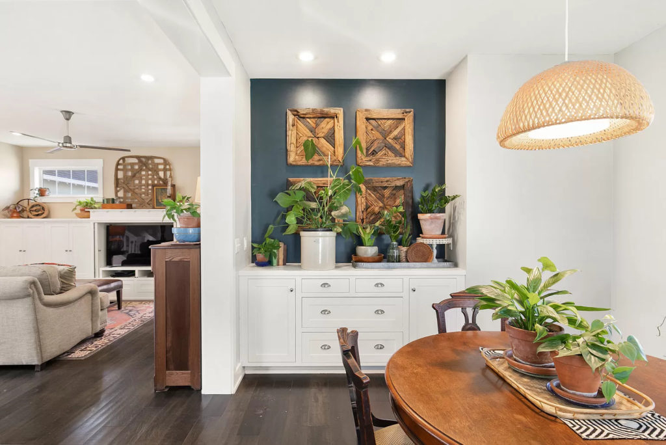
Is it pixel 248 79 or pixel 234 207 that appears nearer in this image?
pixel 234 207

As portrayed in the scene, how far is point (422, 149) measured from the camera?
3.44 m

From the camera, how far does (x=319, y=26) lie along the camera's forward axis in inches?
97.6

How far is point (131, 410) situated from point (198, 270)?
104 cm

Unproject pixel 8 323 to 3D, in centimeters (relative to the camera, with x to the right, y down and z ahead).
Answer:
(-278, 86, 307)

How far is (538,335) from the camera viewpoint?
1.16 metres

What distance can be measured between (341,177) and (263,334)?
5.21ft

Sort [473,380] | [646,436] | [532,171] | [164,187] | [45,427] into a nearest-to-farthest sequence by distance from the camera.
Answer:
[646,436] < [473,380] < [45,427] < [532,171] < [164,187]

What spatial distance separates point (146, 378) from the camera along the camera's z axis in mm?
3010

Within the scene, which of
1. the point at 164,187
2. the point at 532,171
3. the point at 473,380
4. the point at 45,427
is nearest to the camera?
the point at 473,380

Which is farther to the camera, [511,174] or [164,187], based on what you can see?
[164,187]

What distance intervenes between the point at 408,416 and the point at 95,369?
3256mm

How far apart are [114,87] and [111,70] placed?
47cm

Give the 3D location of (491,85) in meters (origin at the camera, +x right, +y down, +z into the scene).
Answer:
(1.28, -1.11, 2.91)

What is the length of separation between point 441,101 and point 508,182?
104cm

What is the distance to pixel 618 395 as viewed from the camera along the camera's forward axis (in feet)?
3.71

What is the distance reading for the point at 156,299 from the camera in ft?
9.02

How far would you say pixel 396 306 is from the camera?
9.71 feet

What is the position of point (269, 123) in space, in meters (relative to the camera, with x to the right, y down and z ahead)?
(-0.60, -0.94, 3.40)

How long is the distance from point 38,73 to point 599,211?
198 inches

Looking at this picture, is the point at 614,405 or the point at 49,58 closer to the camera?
the point at 614,405

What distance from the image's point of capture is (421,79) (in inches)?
133

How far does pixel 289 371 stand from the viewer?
10.00 ft
